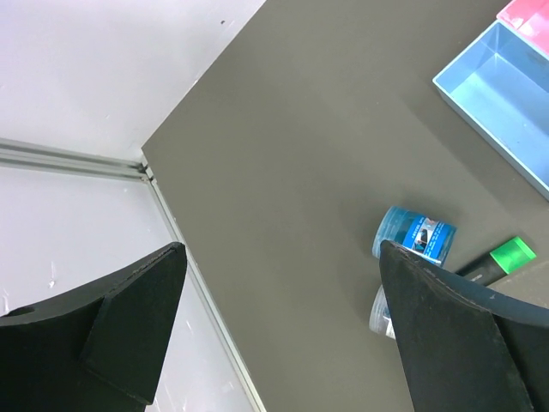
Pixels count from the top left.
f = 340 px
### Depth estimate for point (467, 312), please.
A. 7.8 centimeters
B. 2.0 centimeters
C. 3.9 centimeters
A

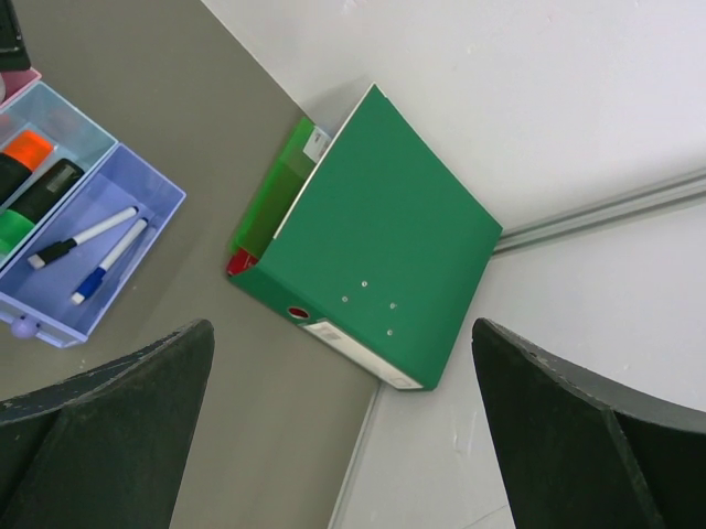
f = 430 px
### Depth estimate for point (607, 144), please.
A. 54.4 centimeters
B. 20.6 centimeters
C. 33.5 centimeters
A

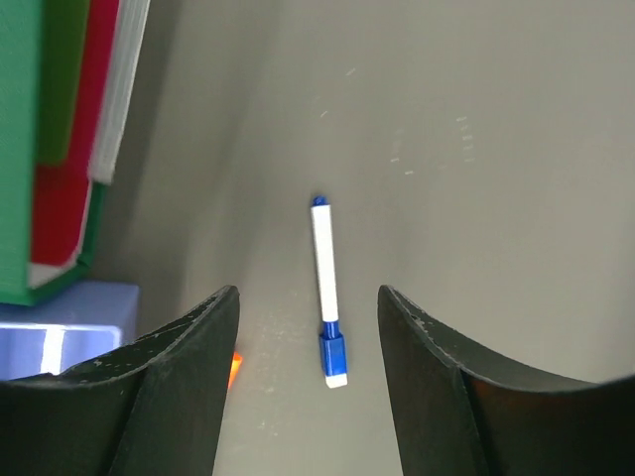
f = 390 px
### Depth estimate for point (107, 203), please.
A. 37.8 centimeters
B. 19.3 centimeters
B

